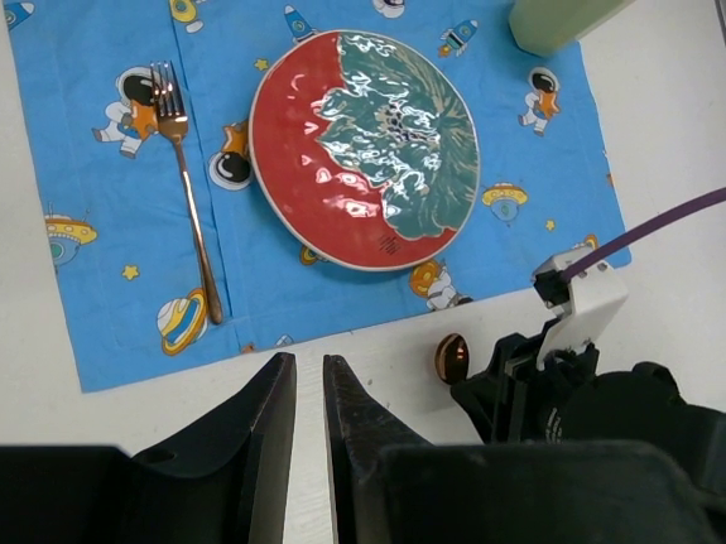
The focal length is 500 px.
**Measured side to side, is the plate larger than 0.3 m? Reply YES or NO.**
NO

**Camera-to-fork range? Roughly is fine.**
about 0.40 m

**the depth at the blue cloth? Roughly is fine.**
about 0.39 m

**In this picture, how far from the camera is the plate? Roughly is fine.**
about 0.44 m

